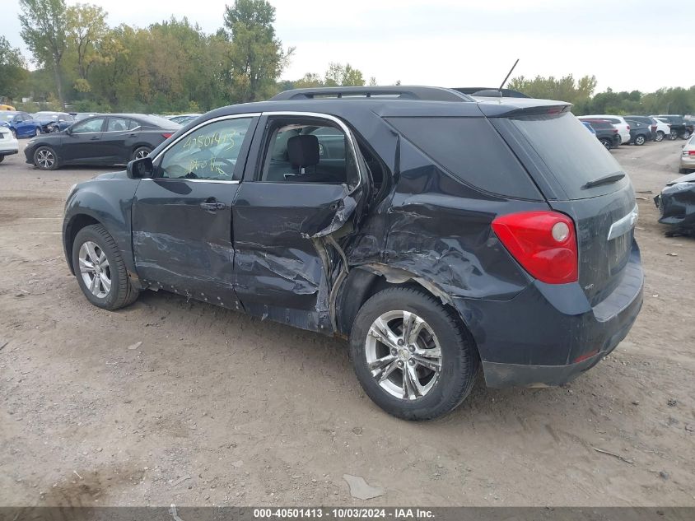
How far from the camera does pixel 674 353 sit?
4365 millimetres

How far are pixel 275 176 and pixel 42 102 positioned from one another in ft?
238

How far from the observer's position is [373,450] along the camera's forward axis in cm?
317

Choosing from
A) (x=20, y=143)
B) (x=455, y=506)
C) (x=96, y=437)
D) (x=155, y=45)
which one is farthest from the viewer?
(x=155, y=45)

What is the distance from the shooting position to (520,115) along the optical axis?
3.18 meters

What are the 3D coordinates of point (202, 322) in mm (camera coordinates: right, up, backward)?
(-1224, -523, -4864)

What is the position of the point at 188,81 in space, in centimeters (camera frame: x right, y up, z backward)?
(-1835, 2069, -6651)

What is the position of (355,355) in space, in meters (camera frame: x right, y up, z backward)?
(0.05, -0.58, -3.52)

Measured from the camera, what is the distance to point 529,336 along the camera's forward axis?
291cm

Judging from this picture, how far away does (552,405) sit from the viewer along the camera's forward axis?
366cm

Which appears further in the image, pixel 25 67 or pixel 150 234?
pixel 25 67

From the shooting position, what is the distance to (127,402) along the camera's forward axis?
3647 mm

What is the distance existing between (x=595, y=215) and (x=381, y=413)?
1.69m

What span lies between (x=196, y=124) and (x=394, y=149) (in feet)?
5.94

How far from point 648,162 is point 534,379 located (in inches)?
887

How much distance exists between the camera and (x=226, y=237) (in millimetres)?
4008

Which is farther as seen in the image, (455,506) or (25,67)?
(25,67)

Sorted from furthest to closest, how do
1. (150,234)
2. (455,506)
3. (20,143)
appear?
(20,143) > (150,234) > (455,506)

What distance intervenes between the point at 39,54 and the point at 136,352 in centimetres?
6501

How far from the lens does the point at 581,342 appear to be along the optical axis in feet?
9.59

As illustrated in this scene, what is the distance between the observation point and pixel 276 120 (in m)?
3.91

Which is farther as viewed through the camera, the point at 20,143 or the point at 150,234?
the point at 20,143

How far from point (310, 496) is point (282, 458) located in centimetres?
35
